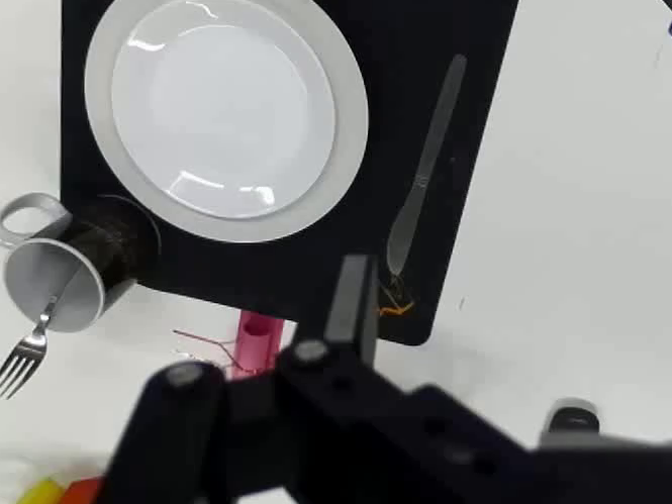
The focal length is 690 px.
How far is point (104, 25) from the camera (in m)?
0.567
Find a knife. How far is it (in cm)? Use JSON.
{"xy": [407, 219], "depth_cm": 63.6}
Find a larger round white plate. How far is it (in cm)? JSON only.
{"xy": [227, 105], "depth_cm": 59.6}
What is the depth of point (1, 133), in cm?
64.0
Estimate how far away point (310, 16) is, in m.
0.551
